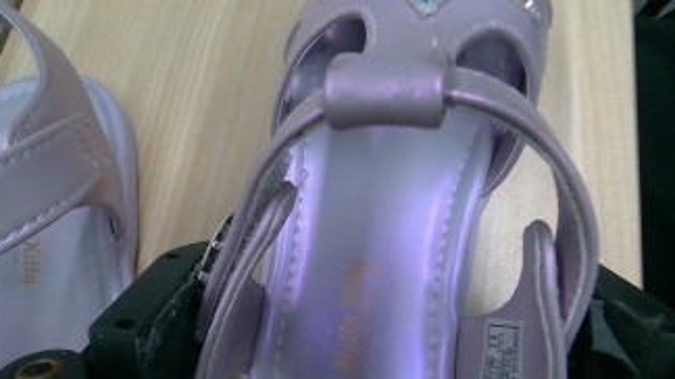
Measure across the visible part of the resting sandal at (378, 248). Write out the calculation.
Physical size: about 6.0 cm
Endpoints: (223, 248), (596, 248)
Size in the image = 596 - 223 = 373 px
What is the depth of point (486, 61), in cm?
8.3
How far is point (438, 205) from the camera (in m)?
0.099
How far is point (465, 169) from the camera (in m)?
0.100
